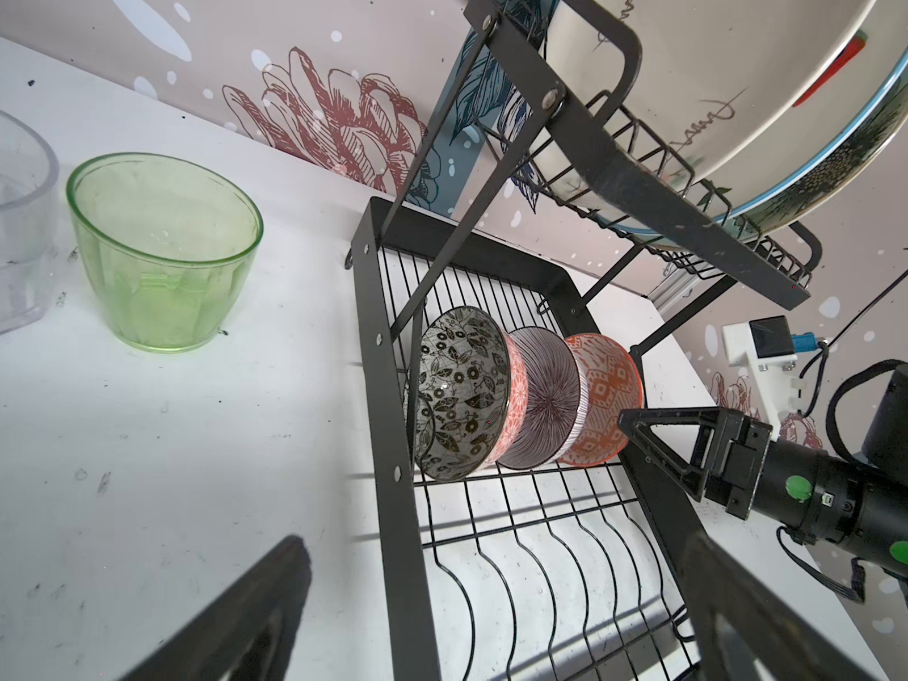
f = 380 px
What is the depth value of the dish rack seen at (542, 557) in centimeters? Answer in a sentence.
It's about 31 centimetres away.

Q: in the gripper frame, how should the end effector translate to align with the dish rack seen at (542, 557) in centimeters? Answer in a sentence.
Correction is 4 centimetres right and 21 centimetres down.

